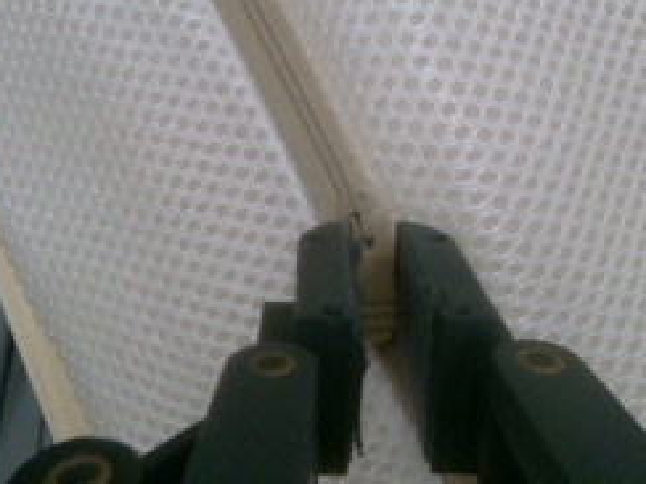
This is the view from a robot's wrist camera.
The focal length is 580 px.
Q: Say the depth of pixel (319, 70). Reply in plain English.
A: From the lens, pixel (319, 70) is about 11.3 cm away.
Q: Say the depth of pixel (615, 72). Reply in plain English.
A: From the lens, pixel (615, 72) is about 11.9 cm away.
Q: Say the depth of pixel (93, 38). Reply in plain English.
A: From the lens, pixel (93, 38) is about 10.8 cm away.
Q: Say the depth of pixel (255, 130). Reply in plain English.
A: From the lens, pixel (255, 130) is about 10.0 cm away.
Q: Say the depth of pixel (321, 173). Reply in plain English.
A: From the lens, pixel (321, 173) is about 10.3 cm away.
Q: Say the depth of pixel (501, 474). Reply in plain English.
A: From the lens, pixel (501, 474) is about 6.9 cm away.
